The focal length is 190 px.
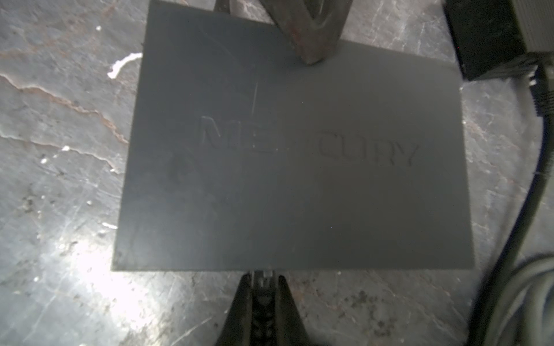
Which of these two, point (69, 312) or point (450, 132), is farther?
point (450, 132)

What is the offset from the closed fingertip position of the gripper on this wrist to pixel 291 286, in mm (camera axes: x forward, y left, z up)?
(8, -15, -5)

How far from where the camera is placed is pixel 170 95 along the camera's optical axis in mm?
84

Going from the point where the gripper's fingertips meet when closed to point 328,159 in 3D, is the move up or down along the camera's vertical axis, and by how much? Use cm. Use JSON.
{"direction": "up", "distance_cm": 5.7}

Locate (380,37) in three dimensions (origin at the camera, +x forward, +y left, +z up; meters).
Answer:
(0.133, -0.079, 0.087)

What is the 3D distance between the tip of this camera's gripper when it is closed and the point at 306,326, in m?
0.034

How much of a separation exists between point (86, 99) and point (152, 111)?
0.044m

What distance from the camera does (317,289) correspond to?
0.105m

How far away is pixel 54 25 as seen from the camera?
0.319 ft

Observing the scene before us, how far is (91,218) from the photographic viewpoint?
0.296 ft

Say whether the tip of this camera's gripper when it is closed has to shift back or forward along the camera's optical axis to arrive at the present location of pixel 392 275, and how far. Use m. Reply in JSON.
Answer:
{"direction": "forward", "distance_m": 0.019}

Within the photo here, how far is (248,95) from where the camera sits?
0.295 ft

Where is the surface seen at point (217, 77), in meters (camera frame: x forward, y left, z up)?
(0.089, 0.022, 0.041)

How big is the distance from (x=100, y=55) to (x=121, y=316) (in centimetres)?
12.0

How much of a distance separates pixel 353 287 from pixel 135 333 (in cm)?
11.0

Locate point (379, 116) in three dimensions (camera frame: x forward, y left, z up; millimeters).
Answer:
(103, -61, 28)

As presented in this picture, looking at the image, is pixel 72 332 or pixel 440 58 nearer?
pixel 72 332

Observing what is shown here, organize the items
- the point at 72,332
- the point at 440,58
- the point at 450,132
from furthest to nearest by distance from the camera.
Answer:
the point at 440,58
the point at 450,132
the point at 72,332

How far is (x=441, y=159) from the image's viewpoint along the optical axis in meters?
0.107

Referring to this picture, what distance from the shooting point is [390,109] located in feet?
0.345

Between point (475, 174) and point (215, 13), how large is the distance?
0.188 metres

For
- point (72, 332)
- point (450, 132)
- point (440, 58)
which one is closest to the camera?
point (72, 332)

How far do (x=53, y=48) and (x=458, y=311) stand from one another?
0.264 meters

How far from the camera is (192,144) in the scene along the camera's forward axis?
0.084 meters

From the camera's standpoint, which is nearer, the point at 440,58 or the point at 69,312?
the point at 69,312

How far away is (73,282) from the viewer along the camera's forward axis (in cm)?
8.6

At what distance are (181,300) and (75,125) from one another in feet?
0.308
